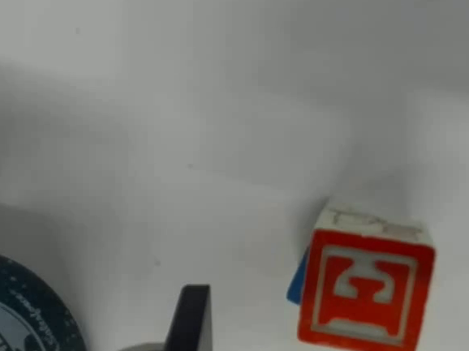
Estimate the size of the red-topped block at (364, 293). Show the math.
Real span ≈ 3.5 cm
Opposite edges: (354, 350), (379, 217)
Span in the image = √((379 - 354)² + (350 - 217)²) = 135 px
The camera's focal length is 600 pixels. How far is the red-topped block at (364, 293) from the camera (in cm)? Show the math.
Depth = focal length · real span / span in the image = 600 · 3.5 / 135 = 15.6 cm
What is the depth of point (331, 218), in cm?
15.8
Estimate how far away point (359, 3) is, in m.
0.188
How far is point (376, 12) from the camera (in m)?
0.188
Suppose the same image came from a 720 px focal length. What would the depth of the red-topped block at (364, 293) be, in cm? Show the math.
Depth = focal length · real span / span in the image = 720 · 3.5 / 135 = 18.7 cm
